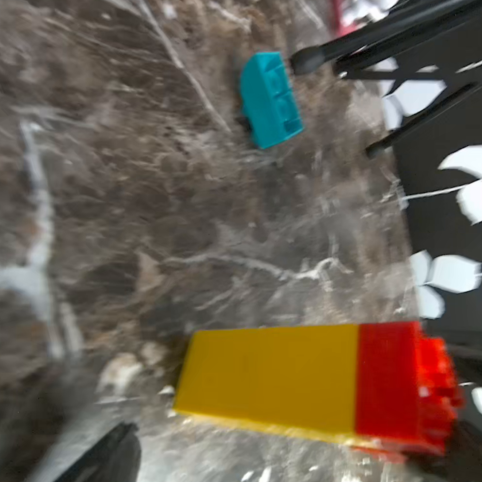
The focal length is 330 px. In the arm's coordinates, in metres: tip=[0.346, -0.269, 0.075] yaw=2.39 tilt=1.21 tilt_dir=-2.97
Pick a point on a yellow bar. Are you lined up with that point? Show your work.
Yellow bar: pixel (267, 380)
Spot straight below the gripper: (155, 425)
Error right in the picture ≈ 0.009 m
Error up in the picture ≈ 0.015 m
Picture right, in the arm's axes = (cos(yaw), sin(yaw)) = (cos(2.39), sin(2.39)) = (-0.731, 0.683)
Picture up, in the arm's axes = (-sin(yaw), cos(yaw)) = (-0.683, -0.731)
Move = error right × picture right + error up × picture up = 0.009 × (-0.731, 0.683) + 0.015 × (-0.683, -0.731) = (-0.017, -0.005) m
Target = tip + move = (0.346, -0.269) + (-0.017, -0.005) = (0.329, -0.274) m
Length of the move = √((-0.017)² + (-0.005)²) = 0.018 m
Lined up (within 0.02 m)? 0.018 < 0.02, so yes
